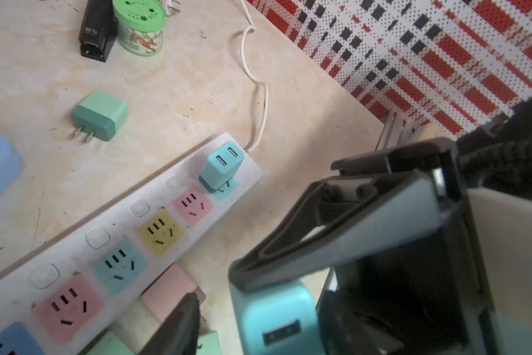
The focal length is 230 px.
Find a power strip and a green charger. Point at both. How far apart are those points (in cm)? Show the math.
Power strip: pixel (79, 303), depth ≈ 18.8 cm
Green charger: pixel (100, 115), depth ≈ 26.7 cm
Difference across the image ≈ 16.3 cm
Depth difference = 26.7 − 18.8 = 7.9 cm
Distance = √(difference across the image² + depth difference²) = √(16.3² + 7.9²) = 18.1 cm
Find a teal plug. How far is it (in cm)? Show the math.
Location: (220, 167)
Opposite edges: (204, 183), (239, 147)
Size in the image = √((239 − 204)² + (183 − 147)²) = 50 px
Physical size ≈ 5.3 cm
Depth = focal length × physical size ÷ size in the image = 230 × 5.3 ÷ 50 = 24.4 cm
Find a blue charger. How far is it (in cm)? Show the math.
Location: (276, 311)
Opposite edges: (241, 342), (318, 325)
Size in the image = √((318 − 241)² + (342 − 325)²) = 79 px
Physical size ≈ 2.5 cm
Depth = focal length × physical size ÷ size in the image = 230 × 2.5 ÷ 79 = 7.3 cm
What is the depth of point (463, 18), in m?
0.444
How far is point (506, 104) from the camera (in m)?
0.484
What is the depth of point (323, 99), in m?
0.503
